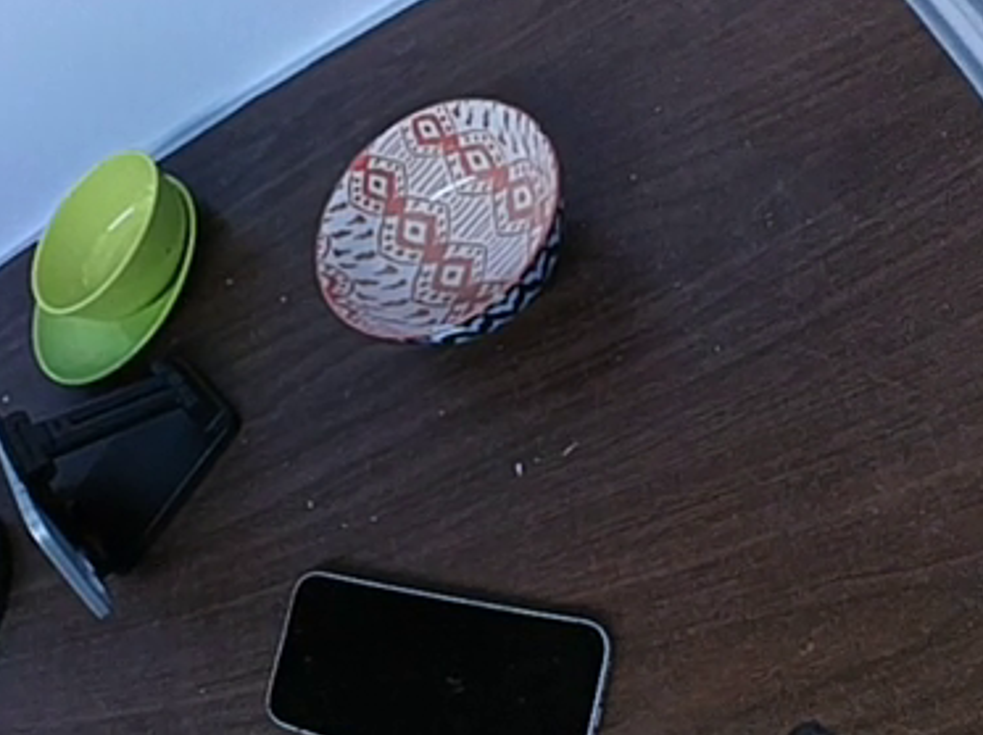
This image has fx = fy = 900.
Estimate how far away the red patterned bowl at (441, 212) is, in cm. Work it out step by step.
True size ≈ 11.7 cm
Edge pixels: (341, 316), (533, 125)
Apparent size = √((533 - 341)² + (316 - 125)²) = 271 px
Depth = focal length · true size / apparent size = 900 · 11.7 / 271 = 38.9 cm
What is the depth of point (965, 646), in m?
0.239
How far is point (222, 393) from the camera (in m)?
0.481
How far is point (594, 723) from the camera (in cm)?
29.7
